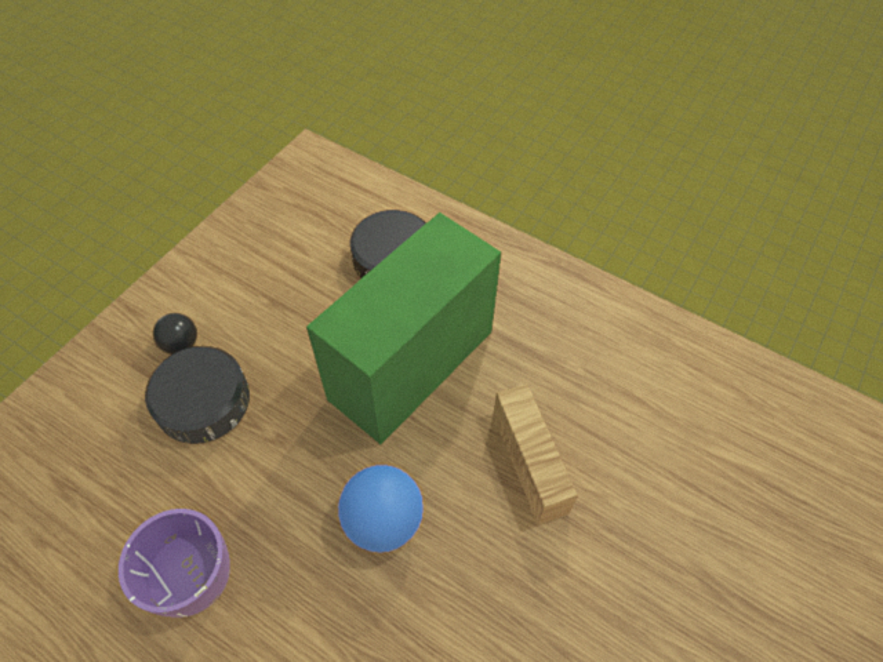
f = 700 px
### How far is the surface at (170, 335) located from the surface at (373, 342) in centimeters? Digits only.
22.4

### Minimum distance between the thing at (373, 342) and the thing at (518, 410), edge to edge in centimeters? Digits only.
5.6

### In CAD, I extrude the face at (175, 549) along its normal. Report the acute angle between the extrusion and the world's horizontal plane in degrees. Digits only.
89

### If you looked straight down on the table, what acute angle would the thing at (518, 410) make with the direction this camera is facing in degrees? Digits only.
19

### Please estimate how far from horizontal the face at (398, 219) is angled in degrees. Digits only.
0

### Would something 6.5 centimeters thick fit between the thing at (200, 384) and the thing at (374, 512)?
Yes

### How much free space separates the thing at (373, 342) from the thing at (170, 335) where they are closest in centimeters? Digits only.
13.7

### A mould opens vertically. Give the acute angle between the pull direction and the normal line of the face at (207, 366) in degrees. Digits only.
0

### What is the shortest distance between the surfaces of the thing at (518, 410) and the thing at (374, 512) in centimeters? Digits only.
8.8

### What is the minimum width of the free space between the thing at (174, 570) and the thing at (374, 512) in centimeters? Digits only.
8.9

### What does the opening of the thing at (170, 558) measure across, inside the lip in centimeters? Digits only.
6.9

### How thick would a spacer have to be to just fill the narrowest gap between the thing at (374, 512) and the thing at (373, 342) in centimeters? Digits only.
3.5

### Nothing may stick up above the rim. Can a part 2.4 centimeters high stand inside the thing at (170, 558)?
Yes

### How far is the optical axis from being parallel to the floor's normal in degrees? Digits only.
33

